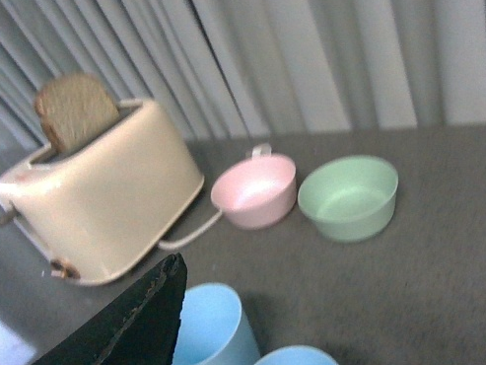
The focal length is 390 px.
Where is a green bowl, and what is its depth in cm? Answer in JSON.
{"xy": [347, 195], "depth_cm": 51.0}
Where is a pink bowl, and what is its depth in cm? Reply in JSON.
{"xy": [253, 193], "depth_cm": 56.7}
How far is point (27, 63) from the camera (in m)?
0.815
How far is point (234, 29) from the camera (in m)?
0.644
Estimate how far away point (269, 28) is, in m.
0.623
